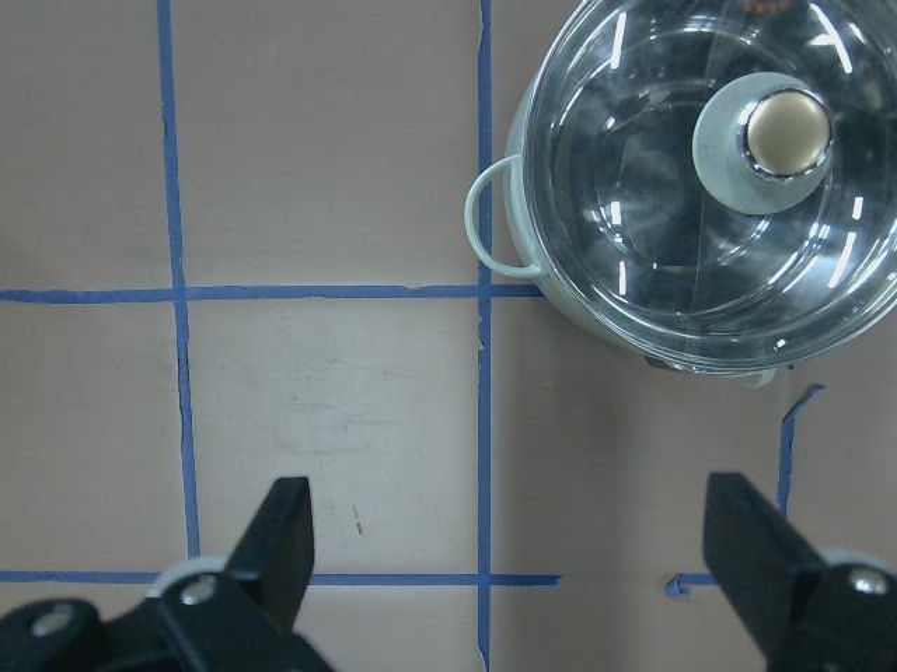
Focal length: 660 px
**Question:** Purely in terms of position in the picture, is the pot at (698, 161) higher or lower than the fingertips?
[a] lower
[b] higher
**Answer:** [b] higher

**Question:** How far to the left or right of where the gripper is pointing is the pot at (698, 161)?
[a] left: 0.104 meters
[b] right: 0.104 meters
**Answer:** [b] right: 0.104 meters

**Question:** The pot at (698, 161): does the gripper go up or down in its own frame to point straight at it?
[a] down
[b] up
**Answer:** [b] up

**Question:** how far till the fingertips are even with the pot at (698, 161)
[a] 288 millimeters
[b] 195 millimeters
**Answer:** [b] 195 millimeters

